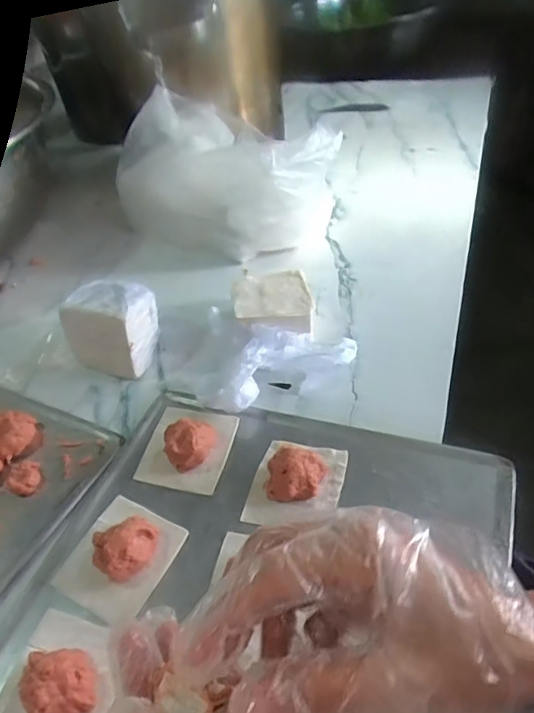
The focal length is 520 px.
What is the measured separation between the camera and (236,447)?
478mm

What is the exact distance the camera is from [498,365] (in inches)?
62.27

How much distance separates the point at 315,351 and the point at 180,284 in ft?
0.800

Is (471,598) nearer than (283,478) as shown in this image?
Yes

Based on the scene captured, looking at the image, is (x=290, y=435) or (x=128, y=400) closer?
(x=290, y=435)

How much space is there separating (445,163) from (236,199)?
419 mm

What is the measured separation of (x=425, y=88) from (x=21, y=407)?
98.8cm

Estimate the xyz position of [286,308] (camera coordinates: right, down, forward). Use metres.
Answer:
(0.020, -0.050, 0.546)

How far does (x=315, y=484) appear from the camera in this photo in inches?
16.64

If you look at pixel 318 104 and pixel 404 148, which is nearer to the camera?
pixel 404 148

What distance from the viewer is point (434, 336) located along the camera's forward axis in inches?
22.08

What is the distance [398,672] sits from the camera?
17.9 centimetres

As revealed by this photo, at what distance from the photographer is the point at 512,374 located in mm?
1532

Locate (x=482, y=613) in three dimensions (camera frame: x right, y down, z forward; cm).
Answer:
(7.7, 9.2, 18.8)

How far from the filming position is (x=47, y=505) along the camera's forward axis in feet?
1.494

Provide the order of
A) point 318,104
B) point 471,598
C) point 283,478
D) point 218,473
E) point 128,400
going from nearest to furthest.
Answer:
1. point 471,598
2. point 283,478
3. point 218,473
4. point 128,400
5. point 318,104

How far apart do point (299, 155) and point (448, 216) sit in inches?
12.87

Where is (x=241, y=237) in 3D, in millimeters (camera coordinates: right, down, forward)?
(-32, -148, 652)

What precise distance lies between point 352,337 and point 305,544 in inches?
15.23

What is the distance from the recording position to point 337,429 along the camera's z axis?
473 millimetres

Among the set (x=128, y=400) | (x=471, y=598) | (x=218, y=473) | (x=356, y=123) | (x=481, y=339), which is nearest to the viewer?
(x=471, y=598)

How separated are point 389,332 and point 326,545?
0.395 m

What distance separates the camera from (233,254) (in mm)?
687
